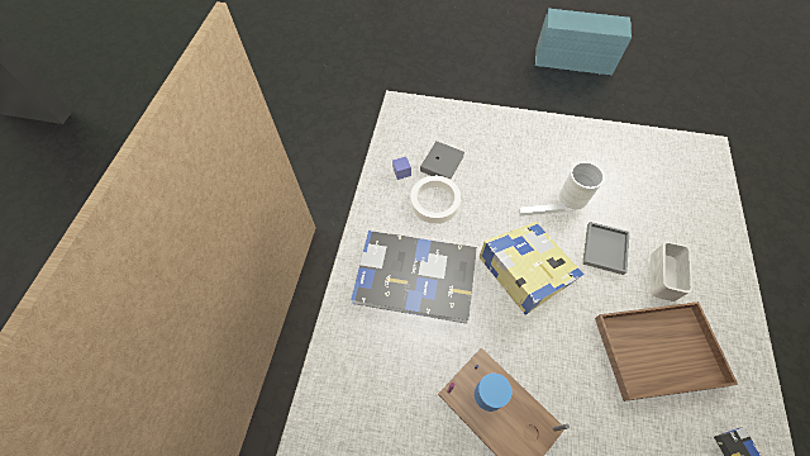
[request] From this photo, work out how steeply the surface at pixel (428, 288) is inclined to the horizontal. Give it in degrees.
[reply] 0
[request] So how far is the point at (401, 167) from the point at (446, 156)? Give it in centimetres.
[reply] 10.2
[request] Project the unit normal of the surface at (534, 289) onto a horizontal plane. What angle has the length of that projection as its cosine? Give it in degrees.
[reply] 66
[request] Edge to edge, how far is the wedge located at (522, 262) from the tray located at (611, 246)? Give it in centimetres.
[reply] 1.2
